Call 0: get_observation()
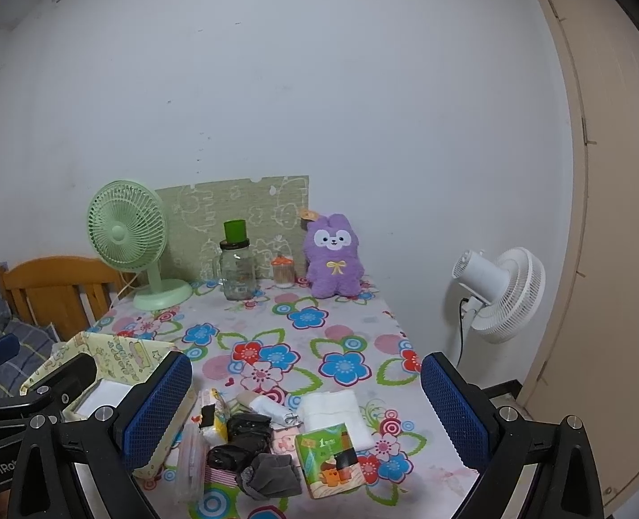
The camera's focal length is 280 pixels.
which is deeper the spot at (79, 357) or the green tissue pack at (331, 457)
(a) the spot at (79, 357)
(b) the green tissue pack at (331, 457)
(b)
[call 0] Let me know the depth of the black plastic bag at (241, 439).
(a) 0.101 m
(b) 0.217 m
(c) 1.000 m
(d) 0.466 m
(b)
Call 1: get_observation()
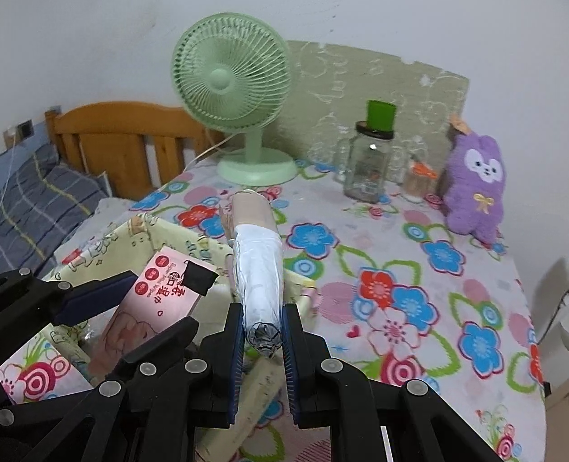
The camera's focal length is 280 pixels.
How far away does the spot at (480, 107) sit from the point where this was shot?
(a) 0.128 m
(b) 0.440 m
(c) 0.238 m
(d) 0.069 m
(b)
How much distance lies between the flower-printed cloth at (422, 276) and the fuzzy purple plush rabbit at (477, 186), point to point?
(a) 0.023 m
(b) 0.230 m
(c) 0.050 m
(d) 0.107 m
(b)
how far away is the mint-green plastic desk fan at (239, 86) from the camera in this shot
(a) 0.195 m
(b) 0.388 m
(b)
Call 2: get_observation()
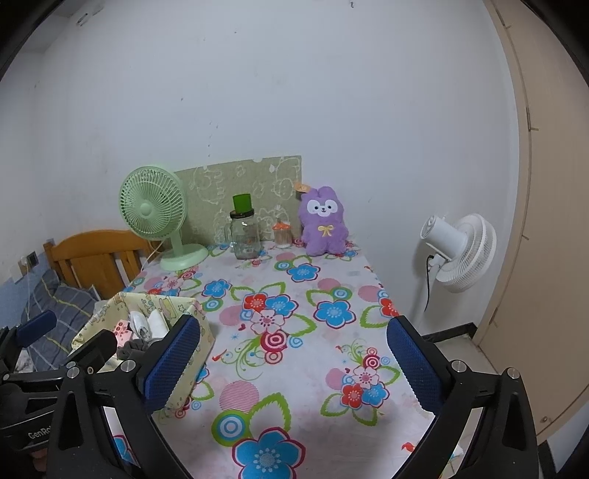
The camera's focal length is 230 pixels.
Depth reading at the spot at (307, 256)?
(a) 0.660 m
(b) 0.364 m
(a)
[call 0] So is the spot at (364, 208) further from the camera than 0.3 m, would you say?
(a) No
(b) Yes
(b)
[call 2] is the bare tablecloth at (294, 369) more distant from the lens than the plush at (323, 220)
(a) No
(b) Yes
(a)
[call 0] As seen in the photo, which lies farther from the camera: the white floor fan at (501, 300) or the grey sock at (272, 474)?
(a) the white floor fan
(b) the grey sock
(a)
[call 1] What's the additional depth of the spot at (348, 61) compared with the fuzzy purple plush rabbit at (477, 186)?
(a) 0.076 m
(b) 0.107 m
(a)
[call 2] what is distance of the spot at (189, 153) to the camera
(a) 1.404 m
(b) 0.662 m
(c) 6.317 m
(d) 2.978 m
(b)
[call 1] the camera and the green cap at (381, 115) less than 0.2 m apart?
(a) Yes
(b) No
(b)
